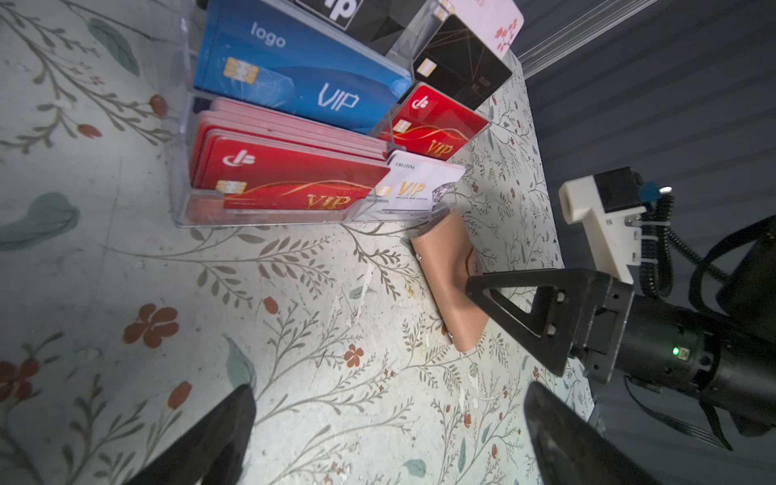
Operator: How far is the black Vip card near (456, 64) from the fingertips along the camera's axes (x right, y up, z backward)? Express x, y, z in cm as the signed offset from the fingertips to it.
Robot: 4.5, 15.7, -8.0
